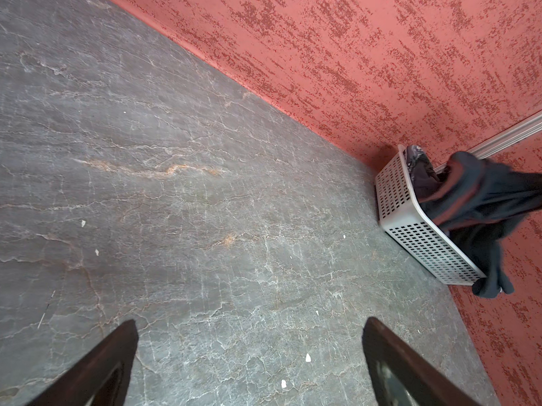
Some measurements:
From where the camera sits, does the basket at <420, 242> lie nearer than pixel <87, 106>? no
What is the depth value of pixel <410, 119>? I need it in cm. 65.4 centimeters
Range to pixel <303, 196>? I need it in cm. 45.1 centimeters
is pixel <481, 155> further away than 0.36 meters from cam yes
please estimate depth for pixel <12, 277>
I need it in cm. 15.3 centimeters
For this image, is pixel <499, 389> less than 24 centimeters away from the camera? no
